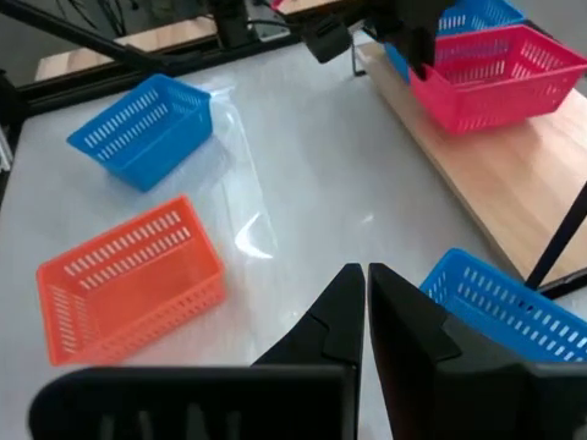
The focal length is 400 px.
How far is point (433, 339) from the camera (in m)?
0.067
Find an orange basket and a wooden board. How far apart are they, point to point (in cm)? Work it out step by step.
Orange basket: at (132, 282), depth ~ 41.4 cm
Wooden board: at (515, 169), depth ~ 40.4 cm
Offset across the image ~ 41.1 cm
Depth offset = 41.4 - 40.4 = 1.0 cm
Distance = sqrt(offset across the image**2 + depth offset**2) = sqrt(41.1**2 + 1.0**2) = 41.1 cm
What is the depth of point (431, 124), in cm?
45.3
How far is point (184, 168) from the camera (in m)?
0.513
